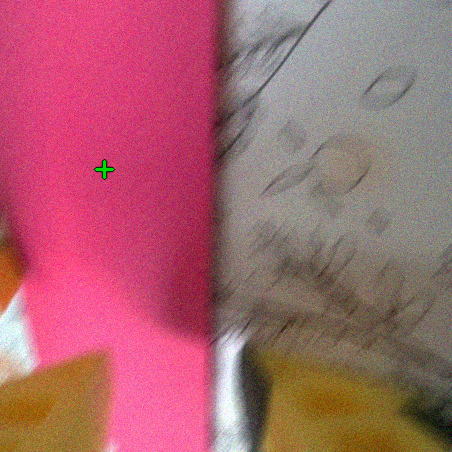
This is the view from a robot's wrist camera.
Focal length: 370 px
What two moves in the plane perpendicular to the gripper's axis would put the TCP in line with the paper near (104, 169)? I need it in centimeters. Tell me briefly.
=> Roughly 2 centimeters left and 4 centimeters up.
